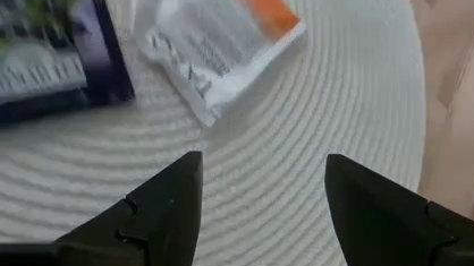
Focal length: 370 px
> which way in the cam pic up or down so the jaws face the black sachet near (3, 27)
up
> Operator question: is the black sachet near (3, 27) to the gripper's left in this view? Reply YES or NO.
YES
> Tell me whether the jaws would still fall short of the black sachet near (3, 27) once pushed 1.4cm along their axis. Reply YES or NO.
YES
